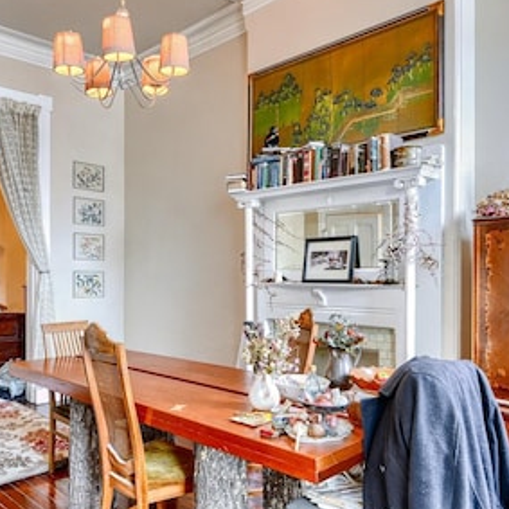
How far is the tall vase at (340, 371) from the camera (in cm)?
234.7
